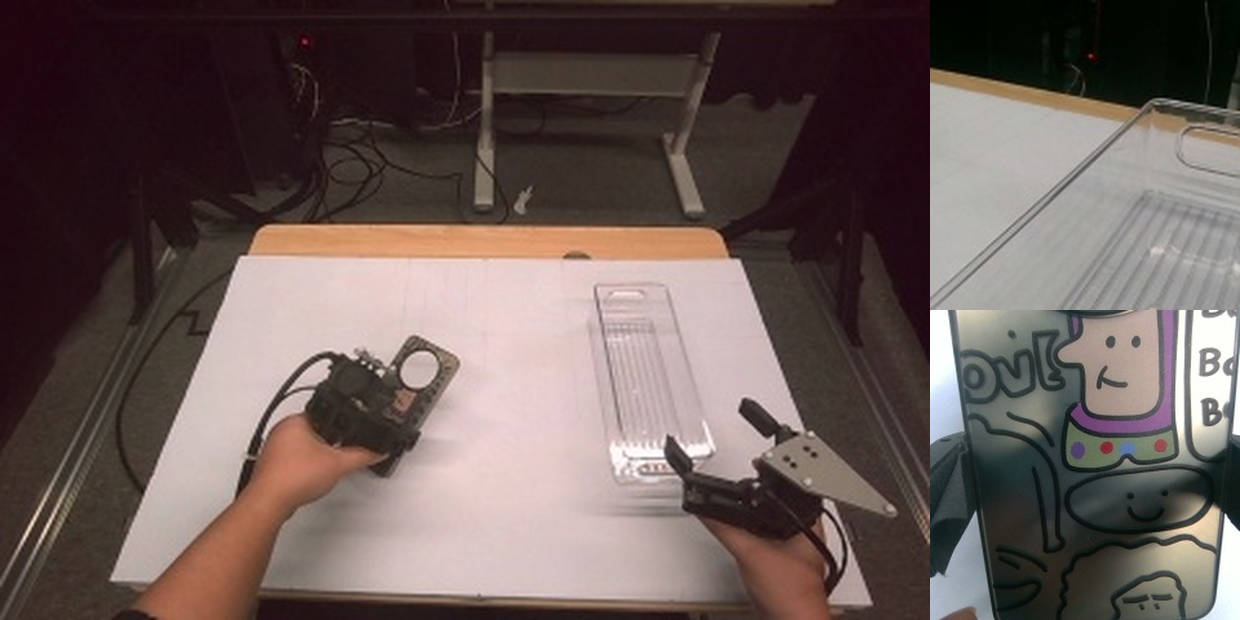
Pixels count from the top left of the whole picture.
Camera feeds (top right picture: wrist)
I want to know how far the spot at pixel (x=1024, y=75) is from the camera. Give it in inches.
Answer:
69.5 in
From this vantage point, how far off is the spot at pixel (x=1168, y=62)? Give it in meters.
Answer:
1.810 m
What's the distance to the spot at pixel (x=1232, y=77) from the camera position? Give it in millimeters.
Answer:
1756 mm
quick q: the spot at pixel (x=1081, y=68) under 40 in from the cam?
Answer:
no
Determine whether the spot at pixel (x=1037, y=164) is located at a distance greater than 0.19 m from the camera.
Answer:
yes
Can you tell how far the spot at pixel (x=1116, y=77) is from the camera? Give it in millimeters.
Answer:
2114 mm
